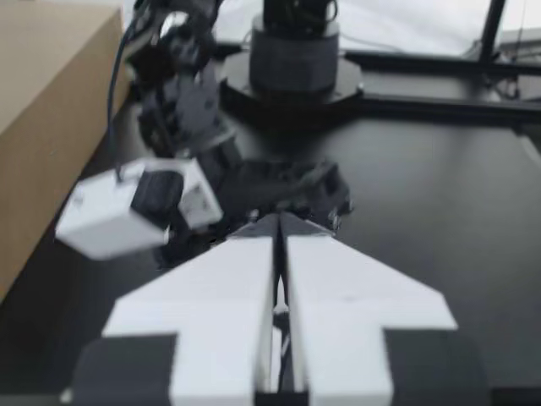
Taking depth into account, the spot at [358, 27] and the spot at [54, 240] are 69.3 centimetres apart.
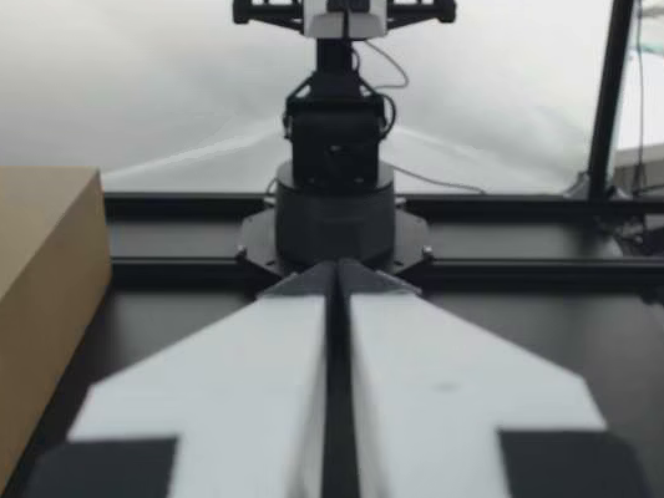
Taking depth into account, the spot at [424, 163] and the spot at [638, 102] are 42.1 centimetres apart.
